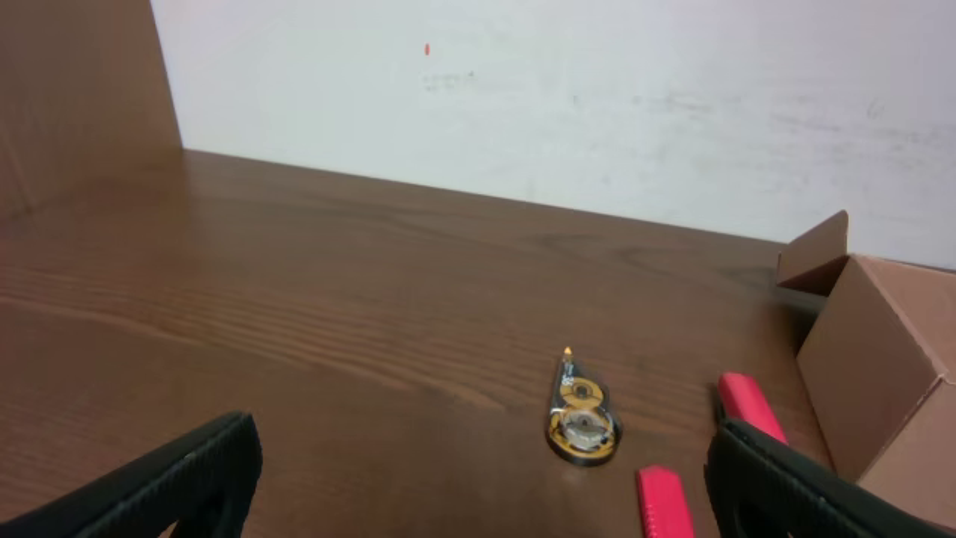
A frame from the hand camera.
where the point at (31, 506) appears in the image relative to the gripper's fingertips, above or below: below
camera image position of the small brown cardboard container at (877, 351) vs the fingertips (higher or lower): higher
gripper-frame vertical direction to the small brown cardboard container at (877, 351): down
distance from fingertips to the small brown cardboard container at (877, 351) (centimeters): 30.7
